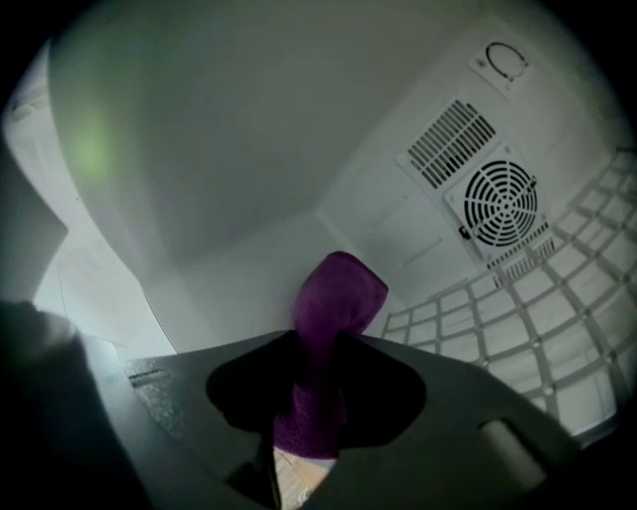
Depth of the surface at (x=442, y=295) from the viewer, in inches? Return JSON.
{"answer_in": 6.2}
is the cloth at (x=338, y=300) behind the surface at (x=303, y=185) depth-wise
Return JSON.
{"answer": false}
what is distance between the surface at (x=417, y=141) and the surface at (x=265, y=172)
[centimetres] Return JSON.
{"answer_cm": 14.5}
